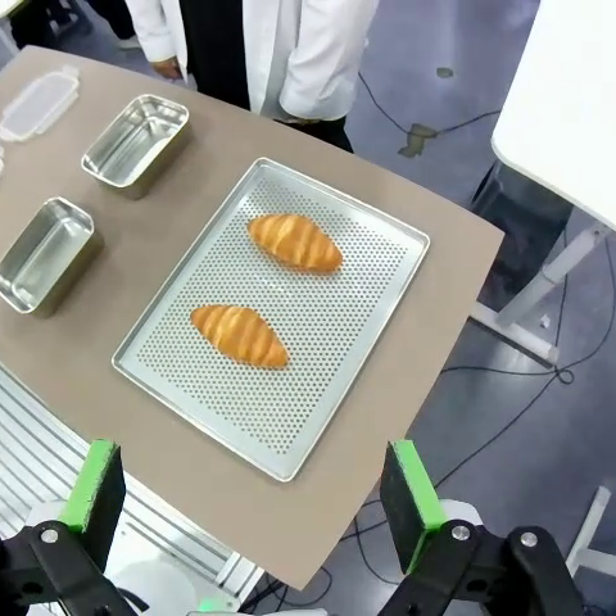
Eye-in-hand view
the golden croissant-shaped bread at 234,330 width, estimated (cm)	6.6
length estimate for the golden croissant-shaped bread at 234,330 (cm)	12.4
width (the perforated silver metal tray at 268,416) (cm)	30.8
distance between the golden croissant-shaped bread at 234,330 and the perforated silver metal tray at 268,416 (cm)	12.4
